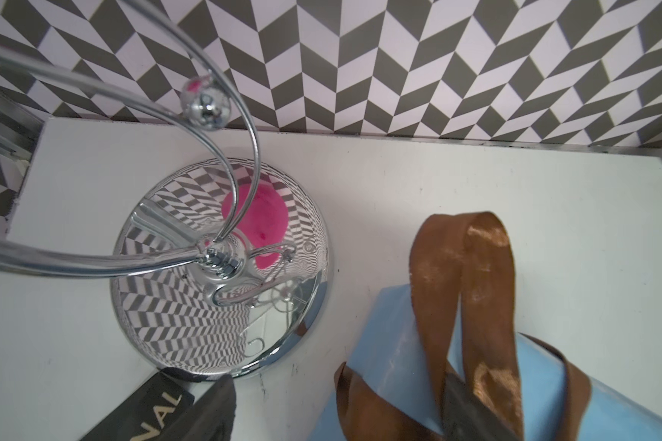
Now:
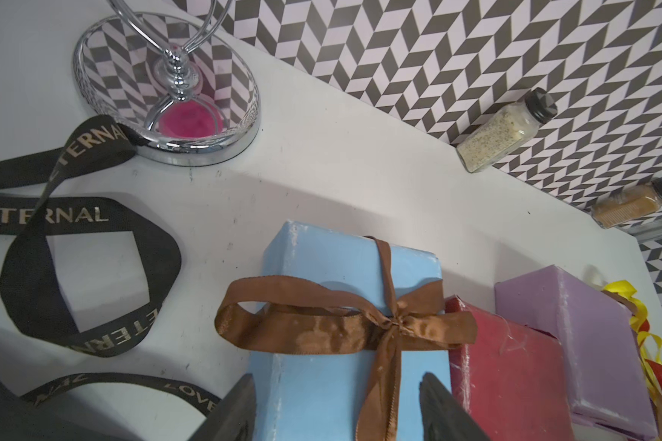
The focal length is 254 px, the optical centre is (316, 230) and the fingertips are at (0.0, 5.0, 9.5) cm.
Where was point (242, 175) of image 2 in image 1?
[324, 358]
